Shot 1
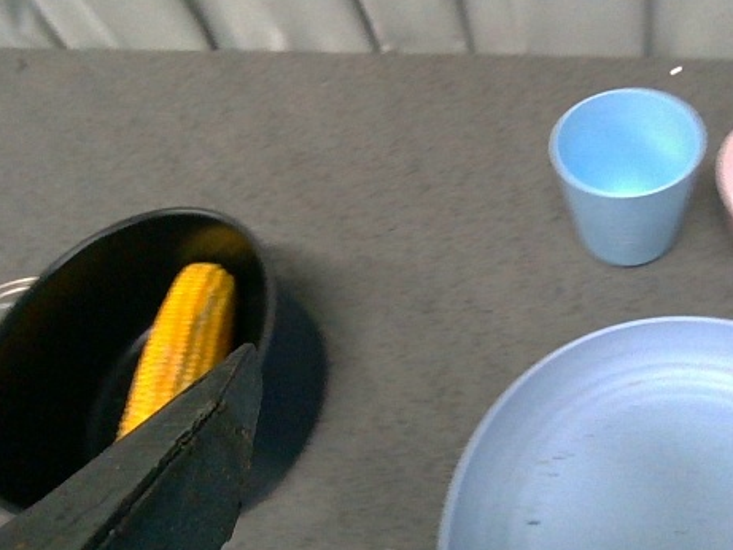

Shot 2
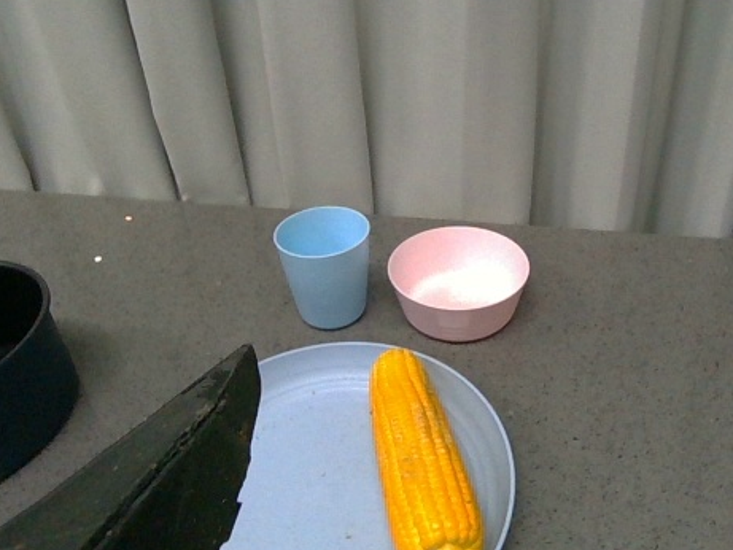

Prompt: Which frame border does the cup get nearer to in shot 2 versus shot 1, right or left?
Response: left

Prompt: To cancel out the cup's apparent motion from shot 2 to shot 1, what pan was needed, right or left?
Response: right

